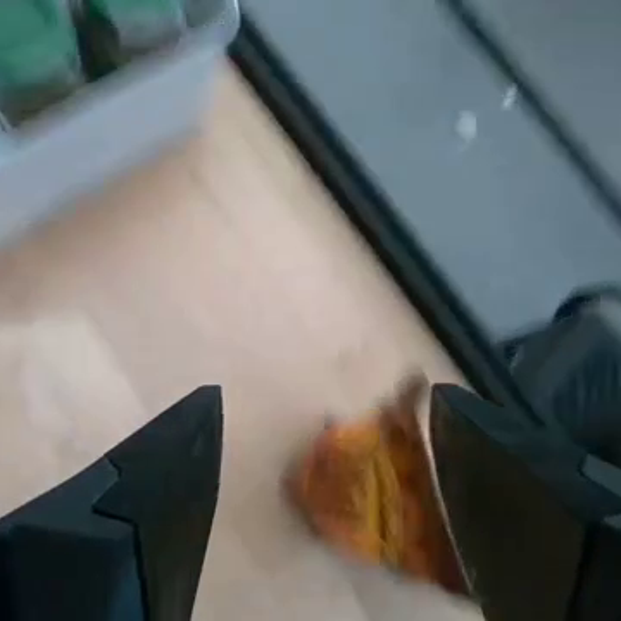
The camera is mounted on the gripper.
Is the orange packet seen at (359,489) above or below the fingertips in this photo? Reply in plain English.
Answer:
The orange packet seen at (359,489) appears below the fingertips in the photo.
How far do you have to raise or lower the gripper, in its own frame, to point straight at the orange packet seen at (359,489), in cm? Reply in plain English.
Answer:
The up/down move of the end effector in its own frame that lines it up with the orange packet seen at (359,489) is 8.2 cm down.
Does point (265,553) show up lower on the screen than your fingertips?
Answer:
Yes.
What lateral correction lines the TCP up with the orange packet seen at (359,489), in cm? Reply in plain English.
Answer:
With respect to the gripper tips, the lateral displacement of the orange packet seen at (359,489) is 2.2 cm right.
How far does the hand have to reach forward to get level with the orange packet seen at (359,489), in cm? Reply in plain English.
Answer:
The gripper's remaining advance to be level with the orange packet seen at (359,489) is 8.0 cm.
